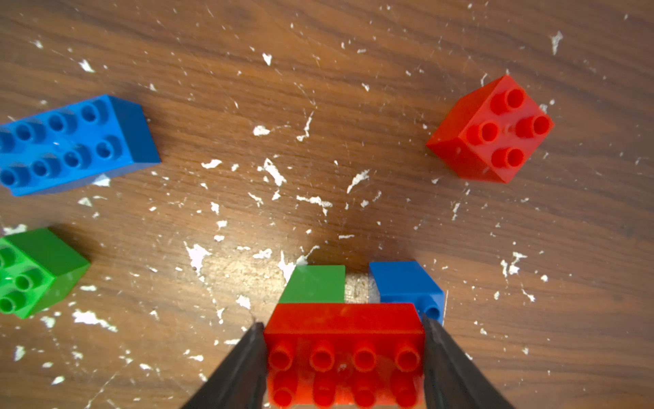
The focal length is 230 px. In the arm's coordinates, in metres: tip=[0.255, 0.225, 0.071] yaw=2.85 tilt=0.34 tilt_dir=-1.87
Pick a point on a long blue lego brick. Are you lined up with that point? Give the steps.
Long blue lego brick: pixel (400, 283)
Spot straight below the gripper: (339, 337)
Offset right in the image ≈ 0.033 m
Offset up in the image ≈ 0.010 m
Image right, in the arm's axes = (cos(yaw), sin(yaw)) = (cos(2.85), sin(2.85)) = (-0.958, 0.287)
Image up, in the arm's axes = (-sin(yaw), cos(yaw)) = (-0.287, -0.958)
Move = offset right × image right + offset up × image up = 0.033 × (-0.958, 0.287) + 0.010 × (-0.287, -0.958) = (-0.034, 0.000) m
New position = tip + move = (0.255, 0.225) + (-0.034, 0.000) = (0.221, 0.225) m
Distance to move = √((-0.034)² + 0.000²) = 0.034 m
Lined up (within 0.02 m)? 0.034 ≥ 0.02, so no
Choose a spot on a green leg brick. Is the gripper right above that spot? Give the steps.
Green leg brick: pixel (316, 283)
Spot straight below the gripper: (339, 337)
Offset right in the image ≈ -0.012 m
Offset up in the image ≈ 0.008 m
Image right, in the arm's axes = (cos(yaw), sin(yaw)) = (cos(2.85), sin(2.85)) = (-0.958, 0.287)
Image up, in the arm's axes = (-sin(yaw), cos(yaw)) = (-0.287, -0.958)
Move = offset right × image right + offset up × image up = -0.012 × (-0.958, 0.287) + 0.008 × (-0.287, -0.958) = (0.009, -0.011) m
New position = tip + move = (0.255, 0.225) + (0.009, -0.011) = (0.264, 0.214) m
Distance to move = √(0.009² + (-0.011)²) = 0.014 m
Lined up (within 0.02 m)? 0.014 < 0.02, so yes
